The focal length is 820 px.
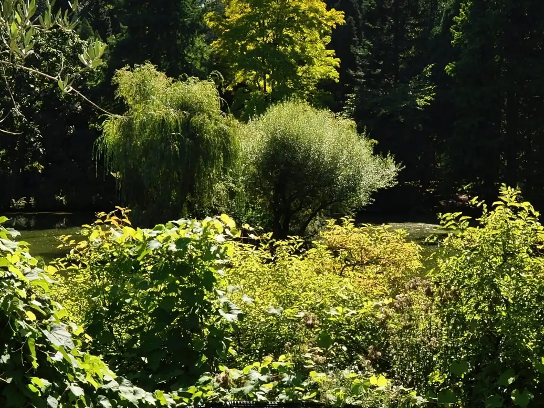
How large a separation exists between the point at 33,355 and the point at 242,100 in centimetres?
3124

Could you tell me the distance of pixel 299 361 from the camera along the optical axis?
6827mm

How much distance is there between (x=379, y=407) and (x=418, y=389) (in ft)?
3.48

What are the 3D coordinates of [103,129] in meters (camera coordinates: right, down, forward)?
(-5.05, -2.20, 25.34)

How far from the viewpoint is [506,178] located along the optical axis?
106 feet

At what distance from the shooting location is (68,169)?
118 feet

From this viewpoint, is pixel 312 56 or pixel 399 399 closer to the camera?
pixel 399 399

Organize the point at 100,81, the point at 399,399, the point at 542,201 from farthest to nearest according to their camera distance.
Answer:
the point at 100,81 → the point at 542,201 → the point at 399,399

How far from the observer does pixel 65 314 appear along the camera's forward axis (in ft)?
16.5

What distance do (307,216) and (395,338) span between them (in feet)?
55.0

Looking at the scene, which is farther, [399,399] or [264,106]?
[264,106]

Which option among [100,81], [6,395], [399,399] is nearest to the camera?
[6,395]

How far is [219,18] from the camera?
36.8 meters

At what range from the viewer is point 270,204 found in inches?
944

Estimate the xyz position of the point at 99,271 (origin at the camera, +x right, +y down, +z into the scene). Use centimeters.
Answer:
(-146, 57, 704)

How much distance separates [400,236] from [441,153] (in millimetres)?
23601

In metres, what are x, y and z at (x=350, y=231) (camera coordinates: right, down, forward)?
(1.29, 0.45, 13.52)

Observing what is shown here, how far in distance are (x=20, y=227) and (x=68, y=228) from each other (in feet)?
7.77

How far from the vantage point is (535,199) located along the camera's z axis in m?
31.2

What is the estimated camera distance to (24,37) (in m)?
3.99

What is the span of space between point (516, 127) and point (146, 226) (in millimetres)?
16224

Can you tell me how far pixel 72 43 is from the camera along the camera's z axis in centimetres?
3420

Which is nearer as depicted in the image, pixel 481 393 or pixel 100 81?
pixel 481 393
